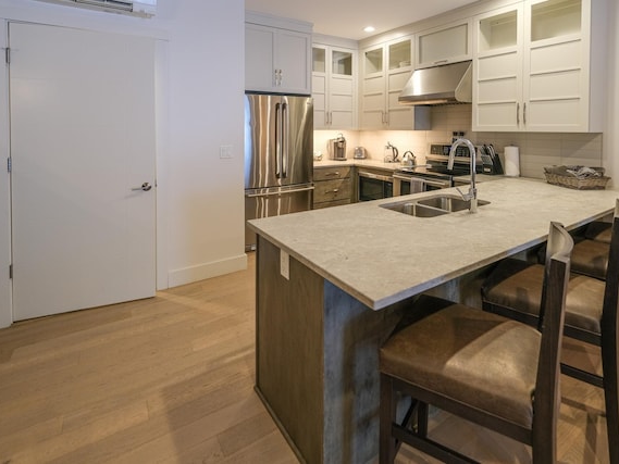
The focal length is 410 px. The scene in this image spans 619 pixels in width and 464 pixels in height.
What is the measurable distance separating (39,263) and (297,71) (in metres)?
3.26

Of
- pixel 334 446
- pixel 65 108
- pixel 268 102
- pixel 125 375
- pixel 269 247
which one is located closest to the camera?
pixel 334 446

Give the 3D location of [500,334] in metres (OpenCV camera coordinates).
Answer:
(0.61, 0.32, 1.27)

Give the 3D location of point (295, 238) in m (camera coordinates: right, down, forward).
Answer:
(-0.06, 0.03, 1.64)

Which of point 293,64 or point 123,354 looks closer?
point 123,354

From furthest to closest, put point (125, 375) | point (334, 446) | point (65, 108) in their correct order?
point (65, 108), point (125, 375), point (334, 446)

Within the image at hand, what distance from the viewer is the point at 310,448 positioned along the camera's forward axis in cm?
155

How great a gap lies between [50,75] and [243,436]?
2.61 meters

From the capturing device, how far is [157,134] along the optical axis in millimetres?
3289

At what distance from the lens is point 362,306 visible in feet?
4.84

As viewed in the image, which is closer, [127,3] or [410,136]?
[127,3]

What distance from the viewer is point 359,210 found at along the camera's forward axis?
220 centimetres

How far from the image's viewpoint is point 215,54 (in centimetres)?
351

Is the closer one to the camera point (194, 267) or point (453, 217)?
point (453, 217)

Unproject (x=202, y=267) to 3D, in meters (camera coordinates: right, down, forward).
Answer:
(-0.96, 0.32, 3.72)

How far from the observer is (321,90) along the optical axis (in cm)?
527

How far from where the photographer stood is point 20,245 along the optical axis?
2844mm

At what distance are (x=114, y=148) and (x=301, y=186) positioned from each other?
7.17ft

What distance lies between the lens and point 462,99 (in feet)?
12.9

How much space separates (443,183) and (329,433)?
3.02 m

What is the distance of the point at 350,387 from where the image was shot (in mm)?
1502

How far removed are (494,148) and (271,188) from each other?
2.36 metres

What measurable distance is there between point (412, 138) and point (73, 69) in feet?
12.2
